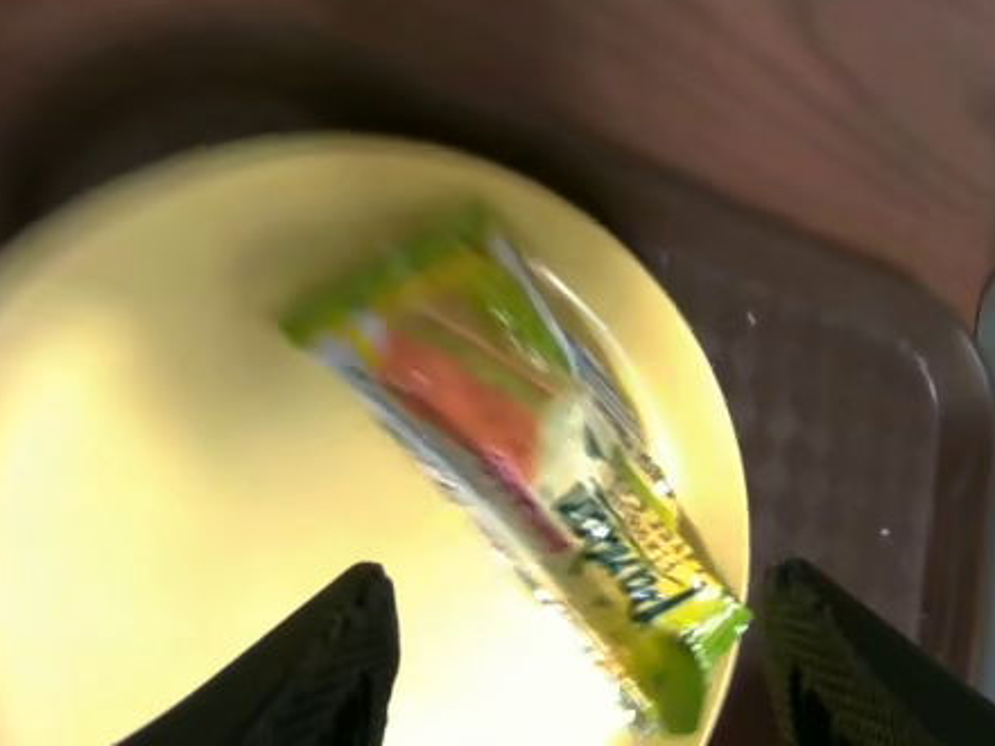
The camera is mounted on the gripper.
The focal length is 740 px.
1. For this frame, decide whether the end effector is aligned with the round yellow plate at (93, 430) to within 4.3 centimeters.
Nope
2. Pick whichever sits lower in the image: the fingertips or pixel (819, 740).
Pixel (819, 740)
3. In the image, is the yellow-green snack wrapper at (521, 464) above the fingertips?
Yep
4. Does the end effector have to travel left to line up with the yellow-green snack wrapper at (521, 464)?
Yep
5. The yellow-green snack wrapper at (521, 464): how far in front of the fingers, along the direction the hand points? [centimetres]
About 7.3 centimeters
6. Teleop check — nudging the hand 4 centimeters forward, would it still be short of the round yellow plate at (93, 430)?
Yep
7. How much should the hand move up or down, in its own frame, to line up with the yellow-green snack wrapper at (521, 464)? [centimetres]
Down: 3.0 centimeters
